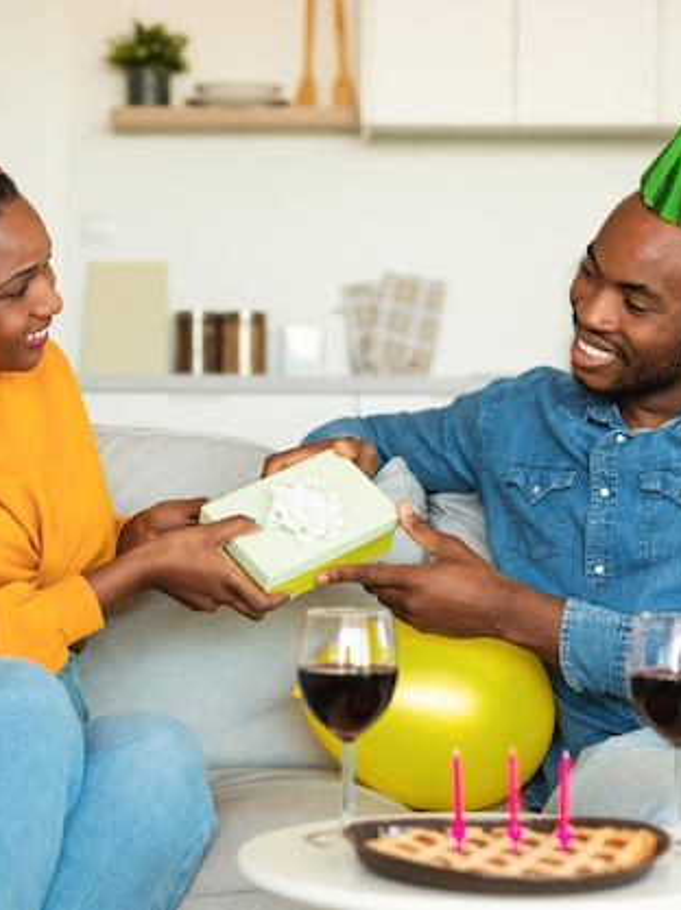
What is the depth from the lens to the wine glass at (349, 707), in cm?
158.0
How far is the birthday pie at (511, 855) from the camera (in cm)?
145.9
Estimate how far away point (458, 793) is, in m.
1.502
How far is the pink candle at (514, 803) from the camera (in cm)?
152.4
